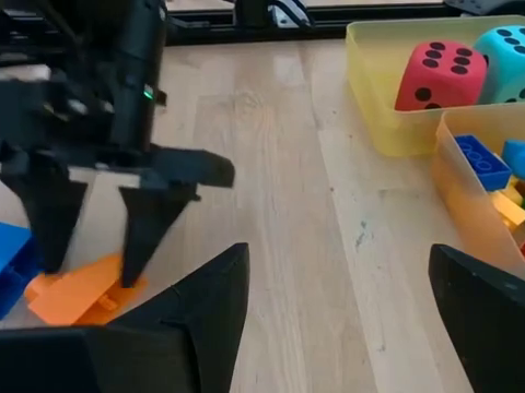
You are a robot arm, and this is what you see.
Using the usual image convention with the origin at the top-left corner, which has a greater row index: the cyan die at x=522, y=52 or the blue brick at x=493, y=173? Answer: the blue brick
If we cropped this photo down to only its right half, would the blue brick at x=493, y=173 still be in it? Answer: yes
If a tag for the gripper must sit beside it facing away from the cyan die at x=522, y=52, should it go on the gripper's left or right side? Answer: left
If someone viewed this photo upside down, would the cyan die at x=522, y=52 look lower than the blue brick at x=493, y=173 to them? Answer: yes
